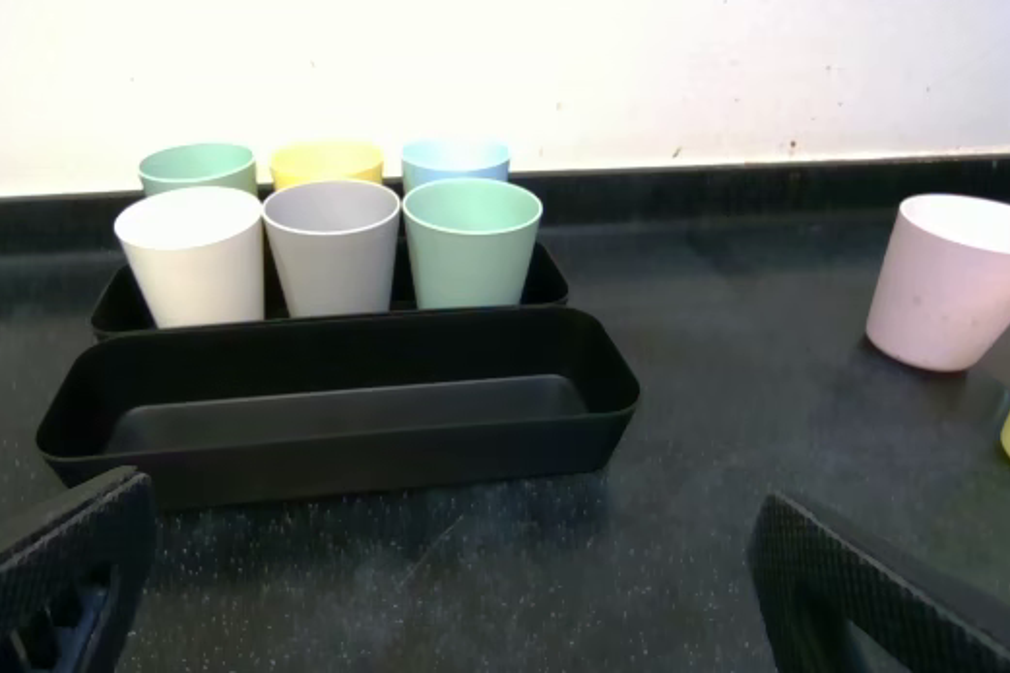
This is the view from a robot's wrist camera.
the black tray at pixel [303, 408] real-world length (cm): 25.8
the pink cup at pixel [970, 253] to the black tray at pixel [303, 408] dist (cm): 35.0
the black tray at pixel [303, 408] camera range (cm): 32.8
